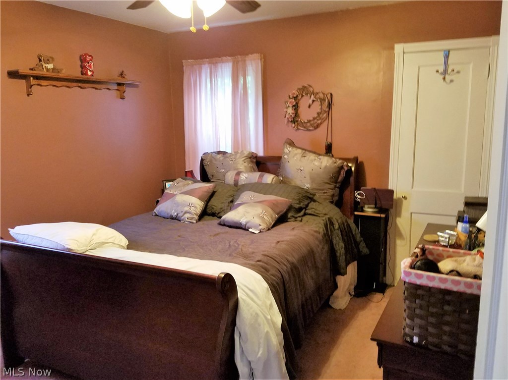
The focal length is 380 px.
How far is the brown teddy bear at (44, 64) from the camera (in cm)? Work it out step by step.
Endpoints: (29, 69), (62, 72)
Real size ≈ 24.3 cm
Size in the image = √((62 - 29)² + (72 - 69)²) = 33 px
Depth = focal length · real size / size in the image = 380 · 24.3 / 33 = 279.8 cm
